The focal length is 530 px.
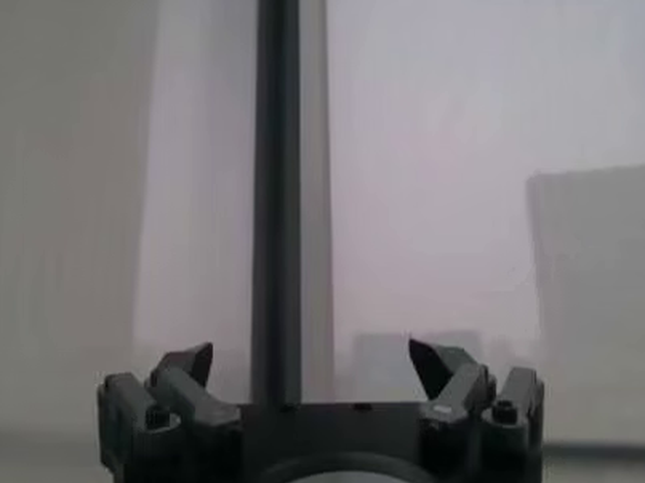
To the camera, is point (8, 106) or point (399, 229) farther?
point (8, 106)

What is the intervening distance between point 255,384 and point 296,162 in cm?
45.4

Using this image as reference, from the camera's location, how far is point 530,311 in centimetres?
95.7

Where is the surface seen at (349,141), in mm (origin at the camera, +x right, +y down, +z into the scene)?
(54, -206, 1087)

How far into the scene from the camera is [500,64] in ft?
3.484

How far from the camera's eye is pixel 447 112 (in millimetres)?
1062

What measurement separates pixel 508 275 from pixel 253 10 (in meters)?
0.800

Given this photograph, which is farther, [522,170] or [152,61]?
[152,61]

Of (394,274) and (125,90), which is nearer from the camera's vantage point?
(394,274)

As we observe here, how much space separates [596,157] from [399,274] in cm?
41.6

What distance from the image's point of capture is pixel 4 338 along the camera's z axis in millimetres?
1120

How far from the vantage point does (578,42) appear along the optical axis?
104.1cm

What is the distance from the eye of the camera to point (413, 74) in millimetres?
1092

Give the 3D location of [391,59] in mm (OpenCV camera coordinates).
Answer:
(143, -381, 1107)

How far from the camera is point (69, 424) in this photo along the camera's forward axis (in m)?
1.045

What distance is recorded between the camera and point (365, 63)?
43.97 inches

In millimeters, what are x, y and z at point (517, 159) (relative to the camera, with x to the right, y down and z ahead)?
(368, -156, 1018)

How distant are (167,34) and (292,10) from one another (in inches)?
11.86

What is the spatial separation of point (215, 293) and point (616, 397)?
73.4 cm

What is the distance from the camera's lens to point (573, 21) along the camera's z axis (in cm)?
105.2

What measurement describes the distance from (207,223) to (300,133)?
0.272 meters
